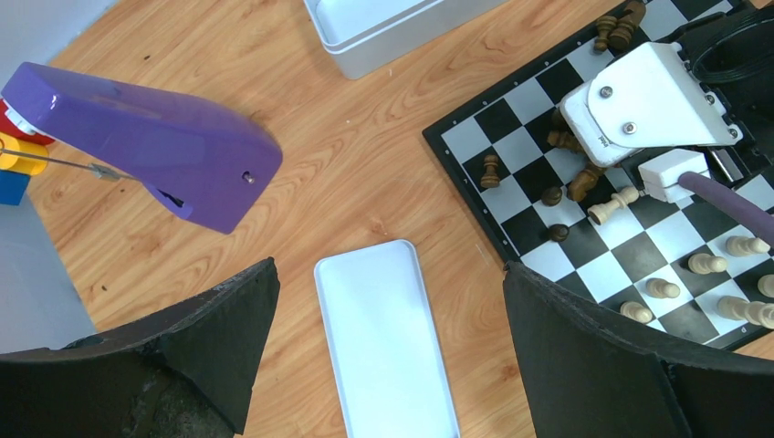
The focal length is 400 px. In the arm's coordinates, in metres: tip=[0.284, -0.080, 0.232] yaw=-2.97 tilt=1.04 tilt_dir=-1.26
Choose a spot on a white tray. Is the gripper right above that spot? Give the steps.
White tray: at (377, 317)
Spot straight below the gripper: (446, 274)
Gap right in the picture ~ -0.064 m
Gap up in the picture ~ -0.040 m
Picture right, in the arm's axes = (cos(yaw), sin(yaw)) = (cos(-2.97), sin(-2.97)) = (-0.985, -0.171)
Picture up, in the arm's axes = (-sin(yaw), cos(yaw)) = (0.171, -0.985)
Move = gap right * picture right + gap up * picture up = -0.064 * (-0.985, -0.171) + (-0.040) * (0.171, -0.985) = (0.056, 0.050) m
New position = tip + move = (0.284, -0.080) + (0.056, 0.050) = (0.340, -0.030) m
Length of the move = sqrt(0.056**2 + 0.050**2) = 0.075 m
Lined up (within 0.02 m)? 0.075 >= 0.02, so no
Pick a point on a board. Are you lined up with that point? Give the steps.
Board: at (635, 250)
Spot straight below the gripper: (446, 274)
Gap right in the picture ~ 0.155 m
Gap up in the picture ~ 0.020 m
Picture right, in the arm's axes = (cos(yaw), sin(yaw)) = (cos(-2.97), sin(-2.97)) = (-0.985, -0.171)
Picture up, in the arm's axes = (-sin(yaw), cos(yaw)) = (0.171, -0.985)
Move = gap right * picture right + gap up * picture up = 0.155 * (-0.985, -0.171) + 0.020 * (0.171, -0.985) = (-0.149, -0.046) m
New position = tip + move = (0.284, -0.080) + (-0.149, -0.046) = (0.135, -0.126) m
Length of the move = sqrt((-0.149)**2 + (-0.046)**2) = 0.156 m
Lined up (within 0.02 m)? 0.156 >= 0.02, so no
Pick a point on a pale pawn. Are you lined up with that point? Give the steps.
Pale pawn: at (705, 264)
Spot straight below the gripper: (446, 274)
Gap right in the picture ~ 0.195 m
Gap up in the picture ~ 0.008 m
Picture right, in the arm's axes = (cos(yaw), sin(yaw)) = (cos(-2.97), sin(-2.97)) = (-0.985, -0.171)
Picture up, in the arm's axes = (-sin(yaw), cos(yaw)) = (0.171, -0.985)
Move = gap right * picture right + gap up * picture up = 0.195 * (-0.985, -0.171) + 0.008 * (0.171, -0.985) = (-0.191, -0.041) m
New position = tip + move = (0.284, -0.080) + (-0.191, -0.041) = (0.093, -0.121) m
Length of the move = sqrt((-0.191)**2 + (-0.041)**2) = 0.195 m
Lined up (within 0.02 m)? 0.195 >= 0.02, so no
